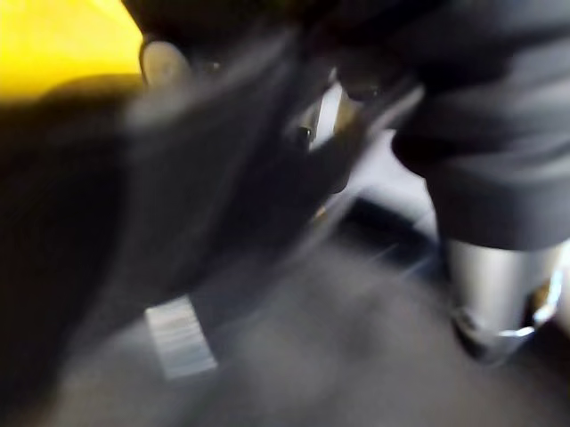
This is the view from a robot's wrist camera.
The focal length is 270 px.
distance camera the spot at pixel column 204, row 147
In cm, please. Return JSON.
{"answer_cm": 8.6}
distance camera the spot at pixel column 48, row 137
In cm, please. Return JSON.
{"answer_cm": 9.2}
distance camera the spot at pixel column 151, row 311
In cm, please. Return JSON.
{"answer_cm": 8.9}
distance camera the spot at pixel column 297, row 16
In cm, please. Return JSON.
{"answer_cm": 7.0}
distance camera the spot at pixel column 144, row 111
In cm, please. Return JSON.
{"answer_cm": 8.8}
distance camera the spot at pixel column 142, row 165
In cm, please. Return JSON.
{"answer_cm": 8.7}
